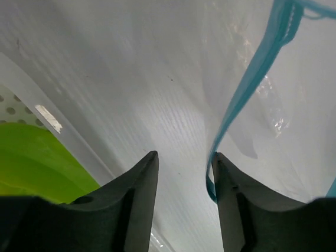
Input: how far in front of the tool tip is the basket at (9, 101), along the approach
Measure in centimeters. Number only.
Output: 4.5
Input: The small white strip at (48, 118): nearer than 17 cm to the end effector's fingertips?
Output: Yes.
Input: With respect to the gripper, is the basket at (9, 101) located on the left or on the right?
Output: left
